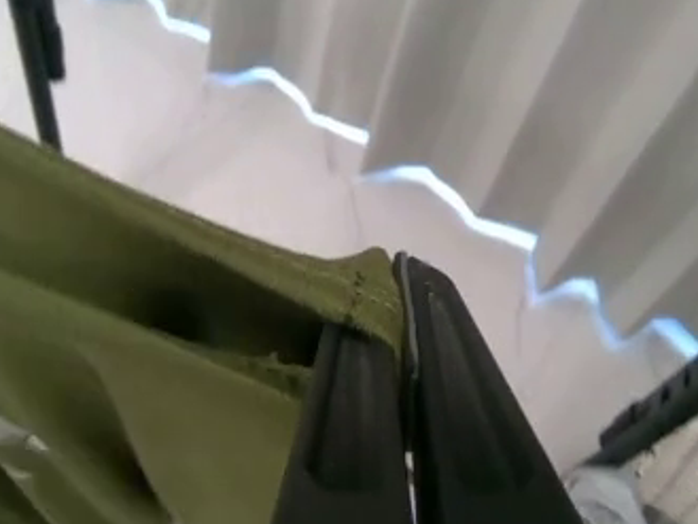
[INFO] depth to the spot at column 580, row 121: 1.19m
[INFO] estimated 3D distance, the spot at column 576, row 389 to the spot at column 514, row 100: 0.52m
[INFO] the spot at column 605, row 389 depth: 1.25m
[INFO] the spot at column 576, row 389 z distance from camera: 1.23m
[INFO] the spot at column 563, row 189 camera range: 1.29m
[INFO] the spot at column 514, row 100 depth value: 1.23m
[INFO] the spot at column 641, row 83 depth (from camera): 1.08m
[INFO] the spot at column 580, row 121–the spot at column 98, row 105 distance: 0.94m
